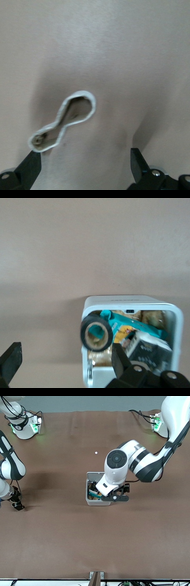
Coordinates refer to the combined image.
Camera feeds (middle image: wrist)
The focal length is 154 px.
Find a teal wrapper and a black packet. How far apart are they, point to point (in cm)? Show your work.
Teal wrapper: at (134, 324), depth ~ 23.9 cm
Black packet: at (146, 347), depth ~ 22.0 cm
Offset in the image plane ~ 3.2 cm
Depth offset = 23.9 - 22.0 = 1.9 cm
Straight-line distance = sqrt(offset in the image plane**2 + depth offset**2) = sqrt(3.2**2 + 1.9**2) = 3.7 cm
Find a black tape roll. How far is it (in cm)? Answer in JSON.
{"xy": [96, 333], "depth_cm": 23.3}
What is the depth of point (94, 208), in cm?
31.8
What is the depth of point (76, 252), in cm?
33.4
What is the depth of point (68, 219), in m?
0.324
